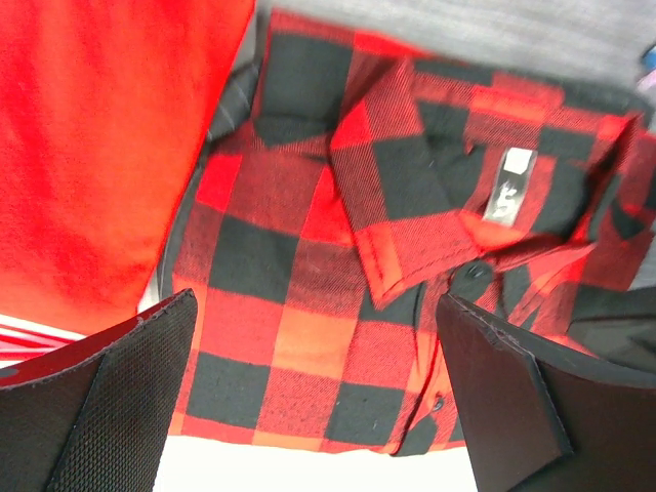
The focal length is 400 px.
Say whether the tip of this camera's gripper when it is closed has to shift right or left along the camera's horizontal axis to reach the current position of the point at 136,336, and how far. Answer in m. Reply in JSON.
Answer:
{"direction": "left", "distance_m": 0.045}

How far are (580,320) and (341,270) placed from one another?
177mm

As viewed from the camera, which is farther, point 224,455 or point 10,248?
point 224,455

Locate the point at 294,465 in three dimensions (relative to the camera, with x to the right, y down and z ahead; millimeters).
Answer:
(-24, 153, 282)

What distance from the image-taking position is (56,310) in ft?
0.63

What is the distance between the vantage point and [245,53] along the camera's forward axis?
0.20 m

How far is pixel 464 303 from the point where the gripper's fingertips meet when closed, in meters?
0.05

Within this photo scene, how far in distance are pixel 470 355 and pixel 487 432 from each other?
0.067 ft

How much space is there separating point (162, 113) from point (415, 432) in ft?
0.71

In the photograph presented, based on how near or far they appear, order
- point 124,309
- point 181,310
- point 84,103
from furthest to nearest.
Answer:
point 124,309 > point 84,103 > point 181,310

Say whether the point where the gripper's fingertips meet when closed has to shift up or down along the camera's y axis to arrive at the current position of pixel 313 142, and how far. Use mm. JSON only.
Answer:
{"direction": "up", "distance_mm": 67}

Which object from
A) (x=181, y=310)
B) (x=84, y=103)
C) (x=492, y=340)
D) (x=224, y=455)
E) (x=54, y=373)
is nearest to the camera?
(x=54, y=373)

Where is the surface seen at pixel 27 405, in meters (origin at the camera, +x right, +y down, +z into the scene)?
(-0.047, 0.025, 0.062)

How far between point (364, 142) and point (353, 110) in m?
0.01

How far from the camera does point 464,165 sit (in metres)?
0.19

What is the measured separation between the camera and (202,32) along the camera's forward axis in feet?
0.58

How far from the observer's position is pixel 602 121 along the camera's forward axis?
197 mm

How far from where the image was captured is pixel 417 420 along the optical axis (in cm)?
23.1

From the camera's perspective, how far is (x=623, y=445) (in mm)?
60

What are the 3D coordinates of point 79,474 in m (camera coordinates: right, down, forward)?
(-0.048, 0.043, 0.077)

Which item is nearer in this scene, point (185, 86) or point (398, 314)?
point (185, 86)

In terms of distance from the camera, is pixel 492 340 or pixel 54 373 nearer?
pixel 54 373

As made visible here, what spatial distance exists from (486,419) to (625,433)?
0.05m

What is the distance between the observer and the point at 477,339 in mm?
111

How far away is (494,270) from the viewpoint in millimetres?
210

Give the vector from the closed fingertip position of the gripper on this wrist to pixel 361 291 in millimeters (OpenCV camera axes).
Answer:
(20, 4, 54)

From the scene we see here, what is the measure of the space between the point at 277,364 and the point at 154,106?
5.51 inches
